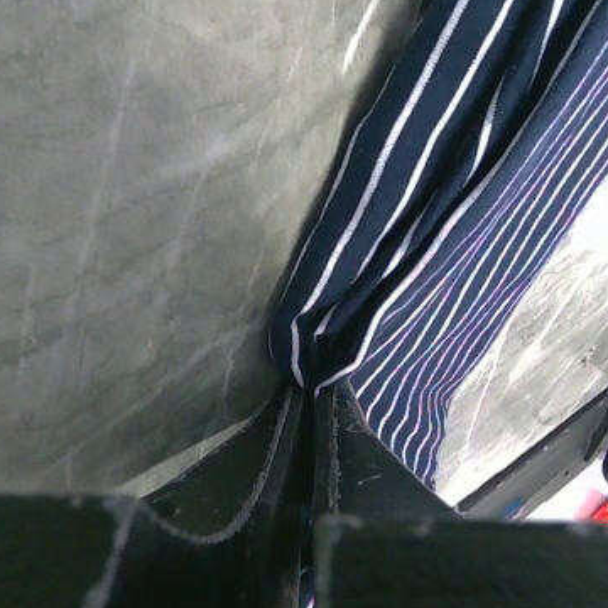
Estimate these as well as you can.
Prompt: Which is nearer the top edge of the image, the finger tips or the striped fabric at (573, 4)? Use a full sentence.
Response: The striped fabric at (573, 4) is nearer the top of the image than the finger tips.

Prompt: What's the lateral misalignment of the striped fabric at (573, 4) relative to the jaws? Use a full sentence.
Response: The off-center distance of the striped fabric at (573, 4) from the gripper centerline is 1.7 inches to the right.

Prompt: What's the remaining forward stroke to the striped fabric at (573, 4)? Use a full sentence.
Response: The forward offset of the striped fabric at (573, 4) from the gripper's fingertips along the tool axis is 1.1 inches.

